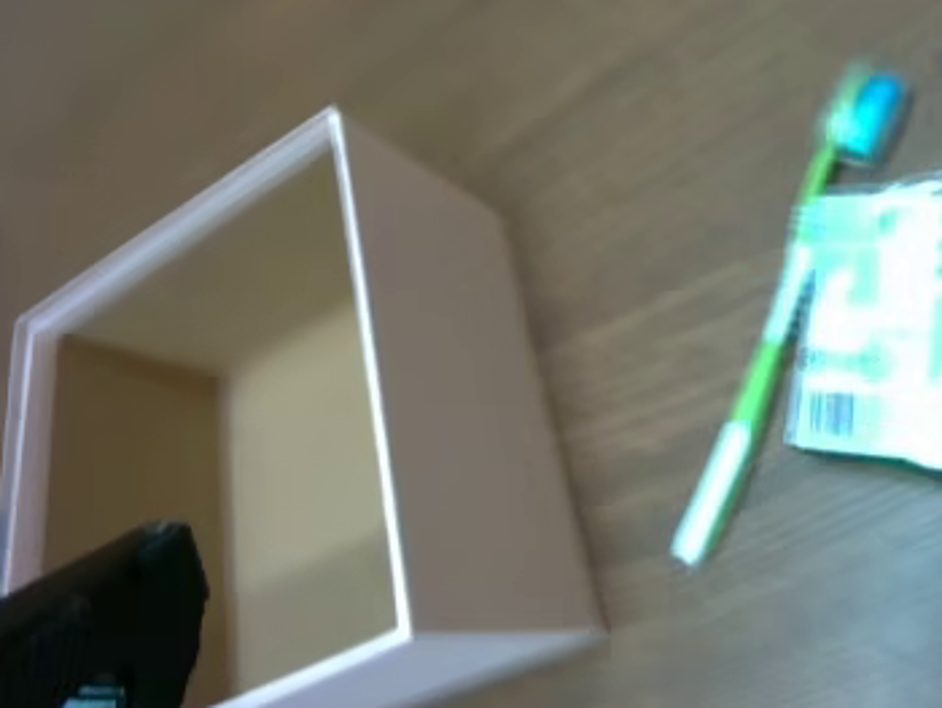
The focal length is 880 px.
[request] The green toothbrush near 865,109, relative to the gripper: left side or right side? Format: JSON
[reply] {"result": "right"}
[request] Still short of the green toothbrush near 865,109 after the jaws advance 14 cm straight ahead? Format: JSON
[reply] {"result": true}
